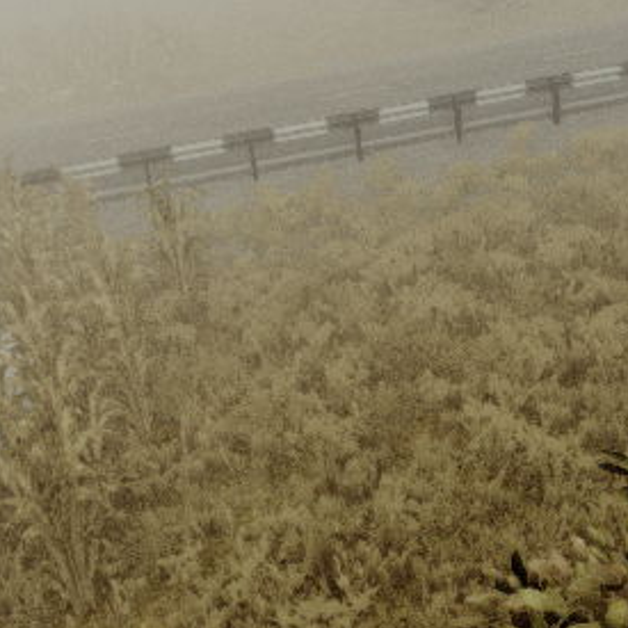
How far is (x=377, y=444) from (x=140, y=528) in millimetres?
2262

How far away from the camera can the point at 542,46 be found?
1937 cm

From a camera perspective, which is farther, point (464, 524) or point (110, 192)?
point (110, 192)

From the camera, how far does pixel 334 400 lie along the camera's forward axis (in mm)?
7638

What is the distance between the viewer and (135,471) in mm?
7130

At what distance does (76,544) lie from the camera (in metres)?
5.80

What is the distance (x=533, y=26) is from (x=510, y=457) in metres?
20.6

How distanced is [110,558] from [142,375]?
168cm

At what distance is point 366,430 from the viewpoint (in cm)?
687

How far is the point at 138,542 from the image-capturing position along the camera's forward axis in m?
6.57

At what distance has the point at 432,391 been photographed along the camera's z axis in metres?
7.38

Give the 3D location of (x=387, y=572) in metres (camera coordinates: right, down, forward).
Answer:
(0.53, 1.90, 5.97)

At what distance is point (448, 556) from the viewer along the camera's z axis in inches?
236

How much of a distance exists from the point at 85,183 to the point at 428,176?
232 inches

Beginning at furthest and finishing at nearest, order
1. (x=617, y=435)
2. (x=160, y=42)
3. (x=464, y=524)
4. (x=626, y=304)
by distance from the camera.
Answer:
(x=160, y=42)
(x=626, y=304)
(x=617, y=435)
(x=464, y=524)

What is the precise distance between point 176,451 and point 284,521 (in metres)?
1.58

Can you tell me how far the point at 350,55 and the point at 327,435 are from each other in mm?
18420

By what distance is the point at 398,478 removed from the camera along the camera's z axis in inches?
248

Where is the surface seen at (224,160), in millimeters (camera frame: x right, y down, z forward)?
(-1815, -3115, 14371)

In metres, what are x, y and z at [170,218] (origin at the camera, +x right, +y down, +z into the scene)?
(-1.86, -1.25, 9.19)

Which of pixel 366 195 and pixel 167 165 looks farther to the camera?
pixel 167 165

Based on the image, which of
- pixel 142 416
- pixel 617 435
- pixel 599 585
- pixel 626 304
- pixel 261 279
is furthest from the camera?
pixel 261 279

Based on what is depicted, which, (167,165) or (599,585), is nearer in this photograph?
(599,585)
